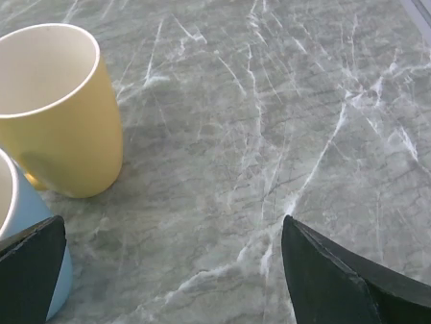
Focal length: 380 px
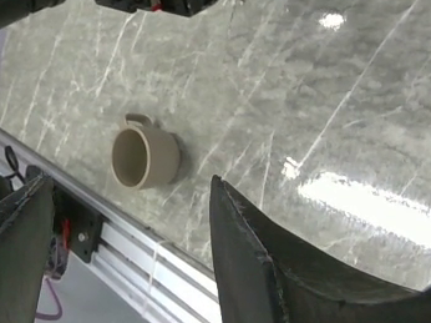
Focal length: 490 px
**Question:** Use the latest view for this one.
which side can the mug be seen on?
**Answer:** left

